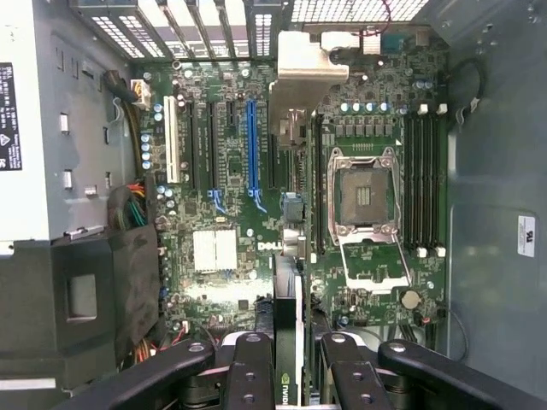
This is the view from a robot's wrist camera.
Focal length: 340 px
Q: Which is at less depth: the gpu seen at (289, 325) or the processor socket seen at (363, 192)?
A: gpu
Q: Which is at less depth: pixel (201, 229) or pixel (253, 373)?
A: pixel (253, 373)
Q: Is pixel (233, 174) more distant from the camera than 20 centimetres?
A: Yes
